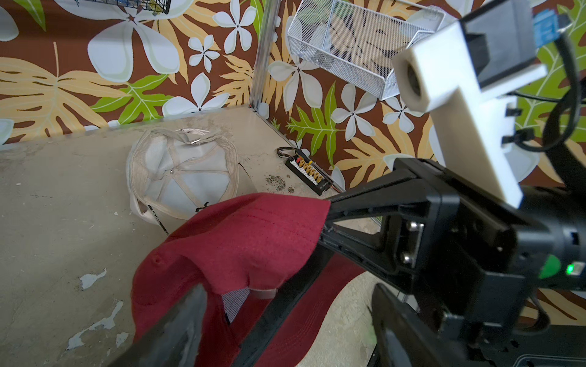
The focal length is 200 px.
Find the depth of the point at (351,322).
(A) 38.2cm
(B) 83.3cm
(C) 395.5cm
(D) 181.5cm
(A)
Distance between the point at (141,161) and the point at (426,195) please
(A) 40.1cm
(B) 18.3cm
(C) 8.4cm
(A)
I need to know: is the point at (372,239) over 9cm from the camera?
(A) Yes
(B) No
(A)
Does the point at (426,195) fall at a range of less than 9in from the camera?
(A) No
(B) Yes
(B)
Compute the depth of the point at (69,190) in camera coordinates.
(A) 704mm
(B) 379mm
(B)
